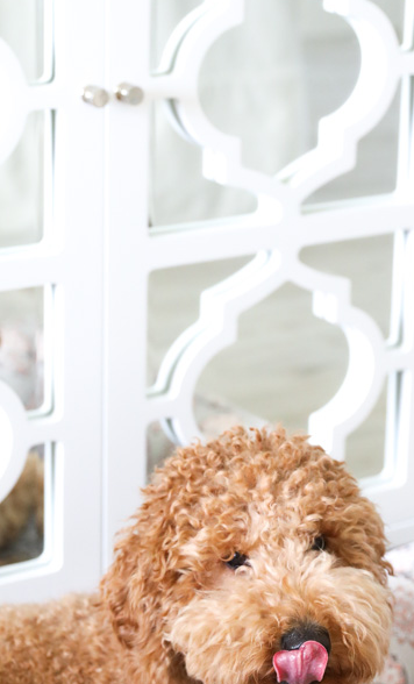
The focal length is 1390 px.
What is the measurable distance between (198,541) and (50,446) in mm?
511

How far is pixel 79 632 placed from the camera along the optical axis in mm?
1079

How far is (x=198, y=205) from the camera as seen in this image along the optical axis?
151 cm

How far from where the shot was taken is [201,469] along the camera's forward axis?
3.18ft

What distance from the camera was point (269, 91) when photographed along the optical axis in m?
1.88

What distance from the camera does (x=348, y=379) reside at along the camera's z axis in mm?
1590

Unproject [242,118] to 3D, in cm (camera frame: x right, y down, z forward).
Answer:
(5, -30, 186)

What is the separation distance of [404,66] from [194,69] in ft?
0.85

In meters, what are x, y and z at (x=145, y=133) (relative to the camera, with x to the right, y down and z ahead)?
(-0.06, -0.20, 1.34)

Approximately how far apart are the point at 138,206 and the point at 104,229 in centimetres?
4

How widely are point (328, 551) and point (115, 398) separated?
0.50m

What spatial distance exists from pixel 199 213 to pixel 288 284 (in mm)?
143

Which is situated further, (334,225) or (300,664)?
(334,225)

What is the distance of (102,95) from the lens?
50.9 inches

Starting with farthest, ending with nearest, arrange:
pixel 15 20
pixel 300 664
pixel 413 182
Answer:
1. pixel 413 182
2. pixel 15 20
3. pixel 300 664

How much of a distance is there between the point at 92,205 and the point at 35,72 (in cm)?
14

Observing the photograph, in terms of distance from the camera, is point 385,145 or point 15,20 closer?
point 15,20

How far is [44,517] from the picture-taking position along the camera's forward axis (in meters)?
1.43

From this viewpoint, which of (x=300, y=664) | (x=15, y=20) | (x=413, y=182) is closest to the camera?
(x=300, y=664)

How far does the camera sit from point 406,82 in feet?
5.00

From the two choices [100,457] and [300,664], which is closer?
[300,664]

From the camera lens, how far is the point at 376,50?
4.81 ft

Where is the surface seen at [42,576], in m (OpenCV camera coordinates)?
(-0.17, 0.24, 1.42)
